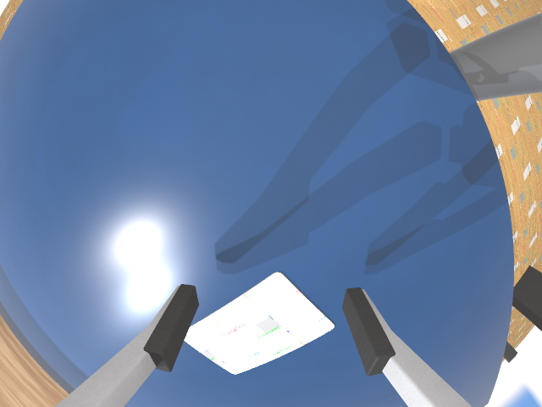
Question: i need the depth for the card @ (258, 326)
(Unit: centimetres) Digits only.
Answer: 11.2

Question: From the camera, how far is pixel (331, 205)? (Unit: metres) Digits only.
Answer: 0.096

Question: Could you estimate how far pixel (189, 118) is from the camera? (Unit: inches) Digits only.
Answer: 3.5

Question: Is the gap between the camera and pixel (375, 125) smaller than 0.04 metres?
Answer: no

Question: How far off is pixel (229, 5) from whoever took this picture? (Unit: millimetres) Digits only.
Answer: 74

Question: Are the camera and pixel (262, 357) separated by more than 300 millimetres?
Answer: no

